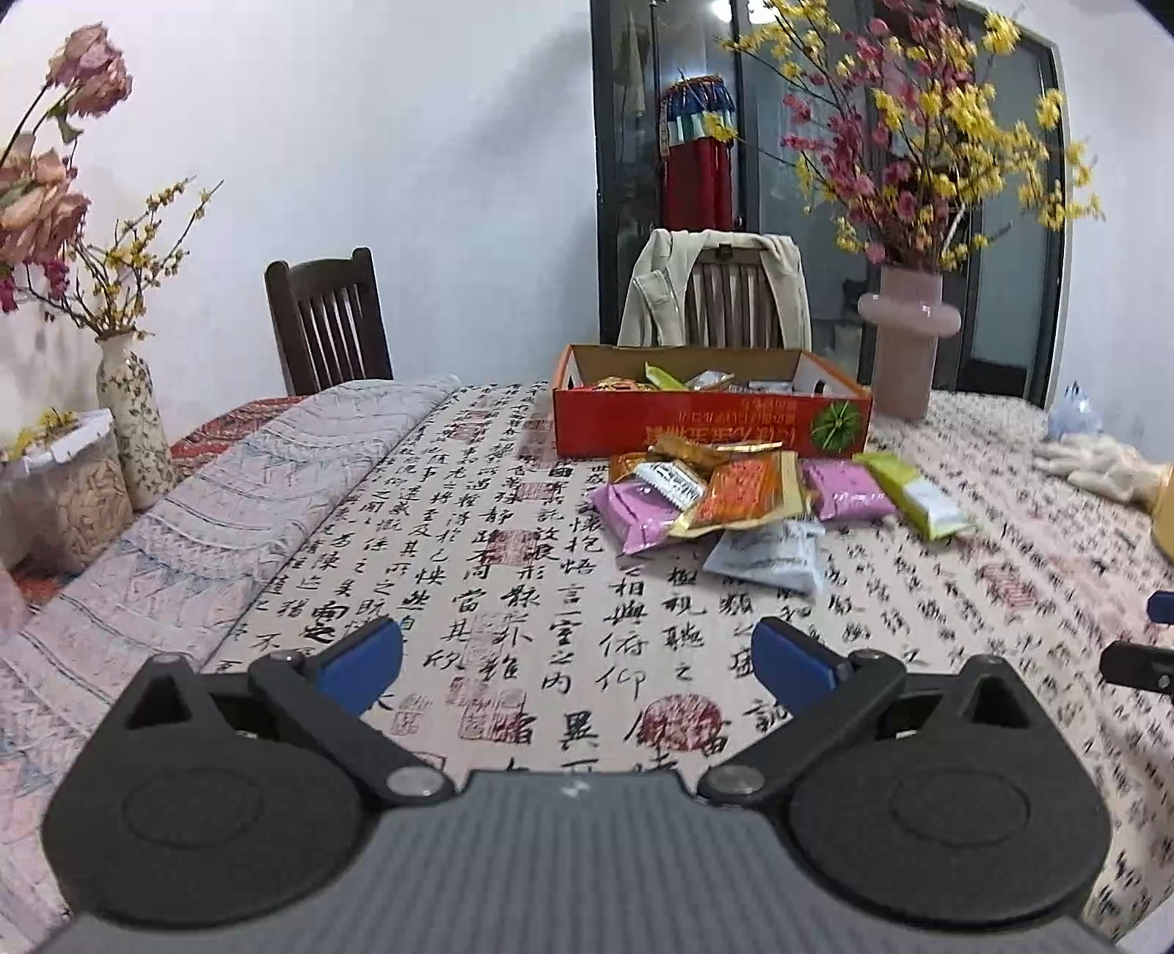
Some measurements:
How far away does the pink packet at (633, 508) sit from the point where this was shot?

39.9cm

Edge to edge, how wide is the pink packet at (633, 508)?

4.8cm

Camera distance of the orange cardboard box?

50.2cm

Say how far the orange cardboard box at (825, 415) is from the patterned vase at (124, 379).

71.3cm

